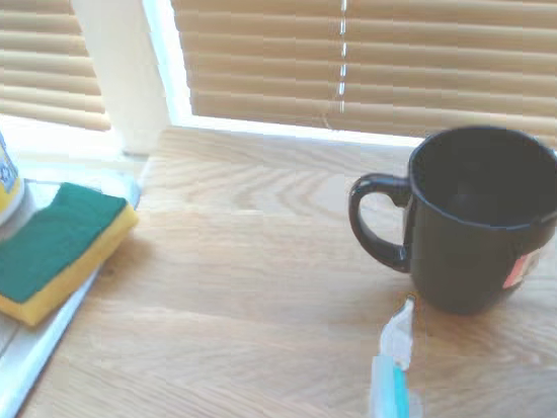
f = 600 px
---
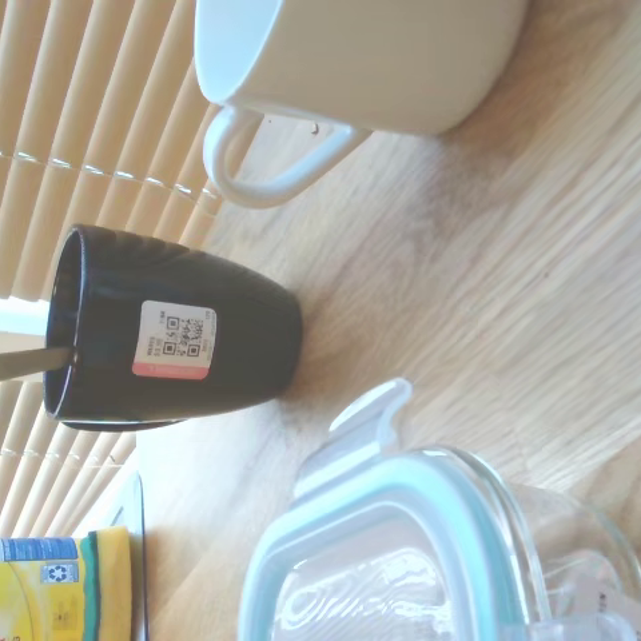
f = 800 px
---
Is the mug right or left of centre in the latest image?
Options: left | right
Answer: left
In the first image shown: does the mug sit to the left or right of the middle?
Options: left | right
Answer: right
